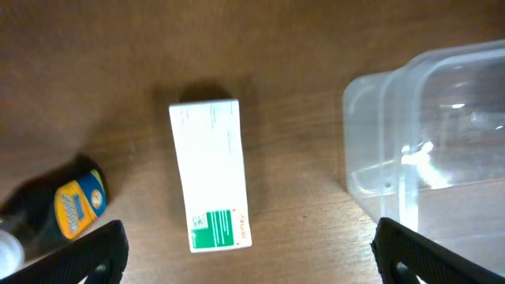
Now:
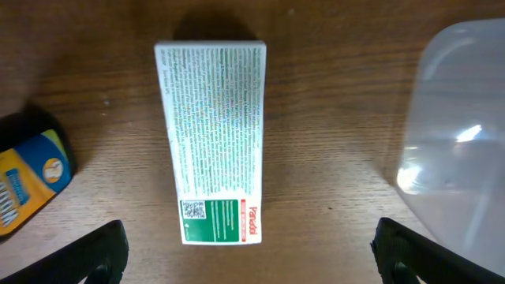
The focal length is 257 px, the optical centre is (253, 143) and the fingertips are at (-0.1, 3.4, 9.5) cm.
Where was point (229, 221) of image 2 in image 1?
[225, 227]
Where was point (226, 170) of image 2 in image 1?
[220, 187]
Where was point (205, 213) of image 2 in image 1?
[207, 222]
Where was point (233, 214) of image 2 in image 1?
[227, 222]
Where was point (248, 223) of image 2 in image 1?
[240, 228]
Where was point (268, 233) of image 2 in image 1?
[259, 241]
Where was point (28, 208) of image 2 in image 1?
[82, 223]
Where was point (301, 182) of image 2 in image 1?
[279, 197]
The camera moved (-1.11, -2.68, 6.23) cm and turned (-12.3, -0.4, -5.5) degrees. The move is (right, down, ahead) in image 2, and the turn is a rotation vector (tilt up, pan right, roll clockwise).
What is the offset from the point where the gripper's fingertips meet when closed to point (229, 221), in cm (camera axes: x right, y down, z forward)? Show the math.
Match in image 1: (225, 227)
Lens distortion: small
Corrected for the turn = (225, 227) rotated by (12.3, 0.4, 5.5) degrees = (223, 166)
Parallax in y = 166 − 221 = -55 px
Pixels from centre = 166 − 143 = 23 px
Depth = (focal length × move down − pixels from centre × move ahead) / parallax = (257 × (-2.68) − 23 × 6.23) / (-55) = (-688.76 − 143.29) / (-55) = -832.05 / (-55) = 15.1 cm
Right of the camera = (x − centre x) × depth / focal length = (229 − 253) × 15.1 / 257 = -1.4 cm
Down from the camera = (y − centre y) × depth / focal length = (221 − 143) × 15.1 / 257 = 4.6 cm
Offset = (right, down, depth) − fingertips = (-1.4, 4.6, 15.1) − (-0.1, 3.4, 9.5) = (-1.3, 1.2, 5.6) cm
Is that point where the fingertips would close? no
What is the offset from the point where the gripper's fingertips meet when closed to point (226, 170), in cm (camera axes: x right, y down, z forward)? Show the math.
Match in image 1: (220, 187)
Lens distortion: small
Corrected for the turn = (220, 187) rotated by (12.3, 0.4, 5.5) degrees = (221, 128)
Parallax in y = 128 − 170 = -42 px
Pixels from centre = 128 − 143 = -15 px
Depth = (focal length × move down − pixels from centre × move ahead) / parallax = (257 × (-2.68) − (-15) × 6.23) / (-42) = (-688.76 − (-93.45)) / (-42) = -595.31 / (-42) = 14.2 cm
Right of the camera = (x − centre x) × depth / focal length = (226 − 253) × 14.2 / 257 = -1.5 cm
Down from the camera = (y − centre y) × depth / focal length = (170 − 143) × 14.2 / 257 = 1.5 cm
Offset = (right, down, depth) − fingertips = (-1.5, 1.5, 14.2) − (-0.1, 3.4, 9.5) = (-1.4, -1.9, 4.7) cm
Is that point where the fingertips would close? no
